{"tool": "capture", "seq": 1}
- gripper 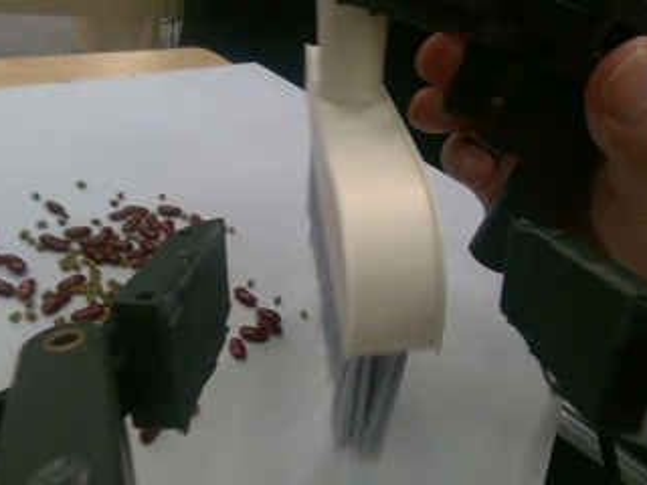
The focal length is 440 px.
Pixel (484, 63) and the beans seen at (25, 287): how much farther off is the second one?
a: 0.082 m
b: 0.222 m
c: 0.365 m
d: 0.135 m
a
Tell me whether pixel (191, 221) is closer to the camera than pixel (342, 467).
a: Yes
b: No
b
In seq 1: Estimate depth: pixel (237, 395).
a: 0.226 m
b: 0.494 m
a
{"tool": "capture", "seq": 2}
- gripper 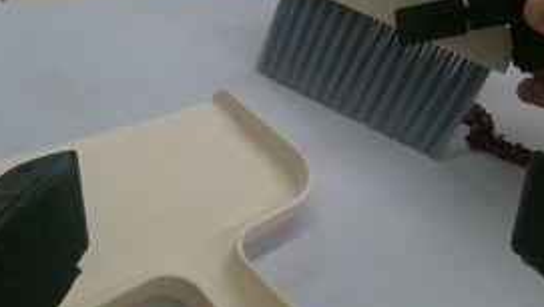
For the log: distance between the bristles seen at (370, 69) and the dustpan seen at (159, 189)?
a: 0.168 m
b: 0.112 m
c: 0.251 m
a
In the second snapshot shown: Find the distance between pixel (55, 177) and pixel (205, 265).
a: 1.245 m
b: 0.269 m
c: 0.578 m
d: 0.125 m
d
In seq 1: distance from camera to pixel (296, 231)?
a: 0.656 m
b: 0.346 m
b
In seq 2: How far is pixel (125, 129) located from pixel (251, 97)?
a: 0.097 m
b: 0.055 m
a
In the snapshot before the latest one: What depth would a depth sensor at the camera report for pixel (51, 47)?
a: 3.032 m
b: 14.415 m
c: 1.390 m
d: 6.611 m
c
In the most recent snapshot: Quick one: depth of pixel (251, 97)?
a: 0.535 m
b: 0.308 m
b
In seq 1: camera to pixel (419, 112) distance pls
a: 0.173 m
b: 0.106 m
a
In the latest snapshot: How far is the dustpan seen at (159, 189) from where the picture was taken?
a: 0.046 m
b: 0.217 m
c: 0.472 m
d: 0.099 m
b
